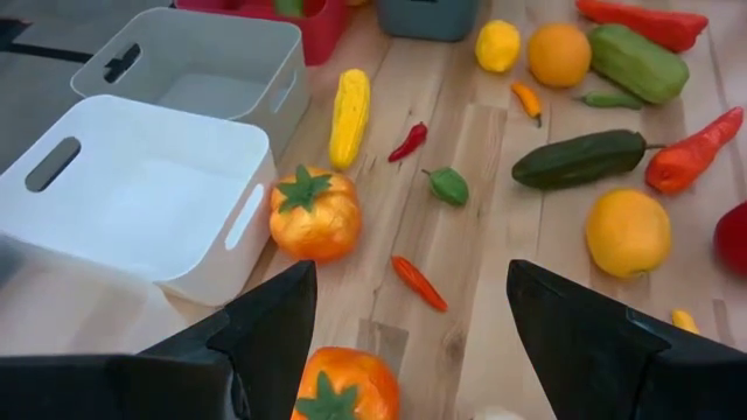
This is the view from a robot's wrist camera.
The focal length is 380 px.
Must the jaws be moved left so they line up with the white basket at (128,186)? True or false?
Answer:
True
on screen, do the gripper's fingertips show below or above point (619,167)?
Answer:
Below
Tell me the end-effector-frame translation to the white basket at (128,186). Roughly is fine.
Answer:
26 cm left, 5 cm down, 27 cm forward
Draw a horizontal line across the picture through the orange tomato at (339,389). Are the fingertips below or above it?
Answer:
Above
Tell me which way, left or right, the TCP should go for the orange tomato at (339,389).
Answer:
Left
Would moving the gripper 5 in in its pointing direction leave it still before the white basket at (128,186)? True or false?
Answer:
True
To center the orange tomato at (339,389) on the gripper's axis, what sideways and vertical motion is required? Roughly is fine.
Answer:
3 cm left, 11 cm down
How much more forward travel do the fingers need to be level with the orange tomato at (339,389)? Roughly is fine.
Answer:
~7 cm
